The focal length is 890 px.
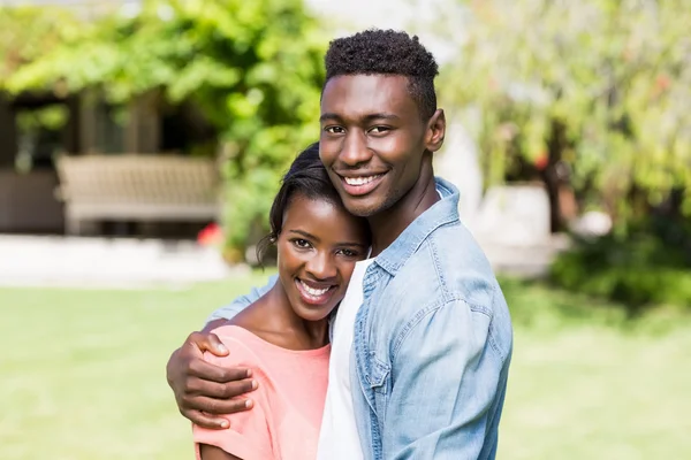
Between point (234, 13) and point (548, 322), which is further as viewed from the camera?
point (234, 13)

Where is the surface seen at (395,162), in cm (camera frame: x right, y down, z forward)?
(9, -12, 161)

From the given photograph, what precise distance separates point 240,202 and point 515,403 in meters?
5.92

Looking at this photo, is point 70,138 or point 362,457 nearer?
point 362,457

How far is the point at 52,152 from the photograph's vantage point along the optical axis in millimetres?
18094

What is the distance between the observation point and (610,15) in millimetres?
7262

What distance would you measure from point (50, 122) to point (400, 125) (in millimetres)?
20759

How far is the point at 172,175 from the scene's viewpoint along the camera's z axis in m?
13.4

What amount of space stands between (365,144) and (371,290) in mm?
275

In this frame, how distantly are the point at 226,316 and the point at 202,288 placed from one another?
8.43m

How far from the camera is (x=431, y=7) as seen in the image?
28.6 feet

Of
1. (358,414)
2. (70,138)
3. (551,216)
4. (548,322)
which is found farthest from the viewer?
(551,216)

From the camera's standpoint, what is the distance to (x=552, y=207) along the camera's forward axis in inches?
747

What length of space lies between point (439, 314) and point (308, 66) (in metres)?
10.1

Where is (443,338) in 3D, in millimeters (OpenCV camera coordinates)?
(162, 179, 1457)

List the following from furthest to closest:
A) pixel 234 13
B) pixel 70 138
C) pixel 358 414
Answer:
pixel 70 138 → pixel 234 13 → pixel 358 414

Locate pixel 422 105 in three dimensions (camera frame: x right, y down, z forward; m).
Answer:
(0.14, -0.23, 1.63)

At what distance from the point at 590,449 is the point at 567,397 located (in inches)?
47.4

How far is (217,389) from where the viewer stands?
1.72 m

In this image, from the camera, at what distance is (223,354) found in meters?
1.77

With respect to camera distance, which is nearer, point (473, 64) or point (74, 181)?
point (473, 64)

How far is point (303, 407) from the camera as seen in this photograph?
179cm

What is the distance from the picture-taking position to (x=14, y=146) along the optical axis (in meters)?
18.1
